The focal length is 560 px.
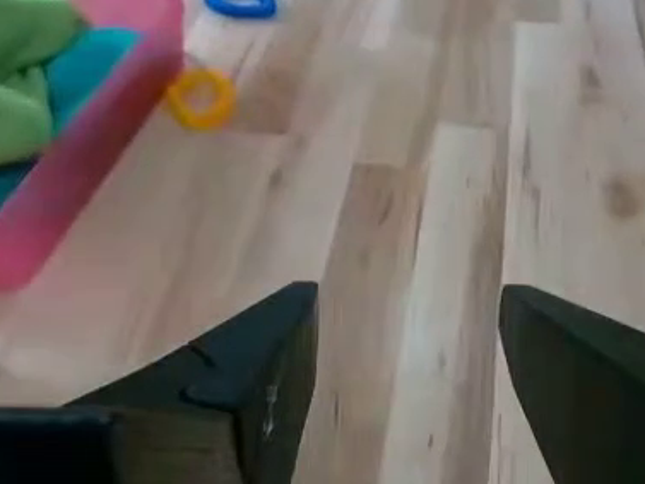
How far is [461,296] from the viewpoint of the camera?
0.287 metres

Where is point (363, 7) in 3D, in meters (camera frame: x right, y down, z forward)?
(0.032, -0.183, 0.427)

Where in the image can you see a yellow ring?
[202,96]

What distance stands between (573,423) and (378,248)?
22.9 centimetres

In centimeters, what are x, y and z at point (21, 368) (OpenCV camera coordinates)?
(-14.3, 6.0, 27.1)

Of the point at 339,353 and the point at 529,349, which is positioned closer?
the point at 529,349

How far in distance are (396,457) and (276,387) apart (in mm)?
188

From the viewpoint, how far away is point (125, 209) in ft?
1.062

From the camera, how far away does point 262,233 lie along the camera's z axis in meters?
0.313

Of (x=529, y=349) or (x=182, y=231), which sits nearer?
(x=529, y=349)

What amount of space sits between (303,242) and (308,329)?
0.215m

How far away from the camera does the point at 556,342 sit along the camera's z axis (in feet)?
0.263

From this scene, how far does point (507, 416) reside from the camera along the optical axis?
0.253 meters

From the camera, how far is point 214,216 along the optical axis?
0.319 metres

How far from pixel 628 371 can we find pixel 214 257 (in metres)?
0.258

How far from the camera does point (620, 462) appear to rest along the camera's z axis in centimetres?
6.6

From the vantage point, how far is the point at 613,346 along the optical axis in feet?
0.239
